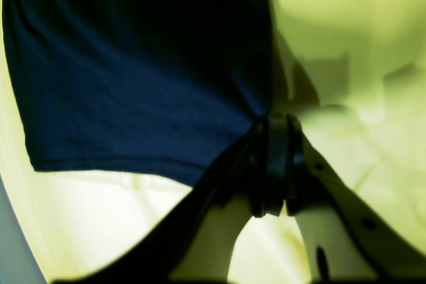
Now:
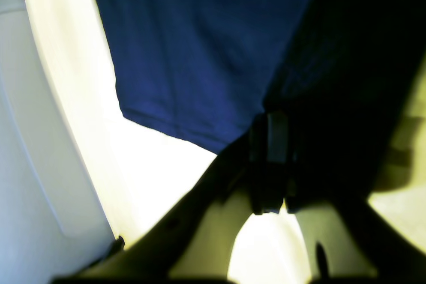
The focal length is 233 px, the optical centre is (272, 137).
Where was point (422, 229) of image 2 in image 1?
[416, 185]
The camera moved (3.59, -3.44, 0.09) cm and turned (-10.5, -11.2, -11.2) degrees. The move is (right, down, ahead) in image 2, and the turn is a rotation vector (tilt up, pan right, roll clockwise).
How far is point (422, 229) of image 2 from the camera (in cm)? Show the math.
Match in image 1: (416, 185)
Lens distortion: small
With the camera's turn undone = (416, 185) rotated by (10.5, 11.2, 11.2) degrees = (471, 180)
Disparity in x = 471 - 422 = 49 px
Pixels from centre = 471 - 272 = 199 px
Depth = (focal length × move right - pixels from centre × move ahead) / disparity = (233 × 3.59 - 199 × 0.09) / 49 = (836.47 - 17.91) / 49 = 818.56 / 49 = 16.7 cm
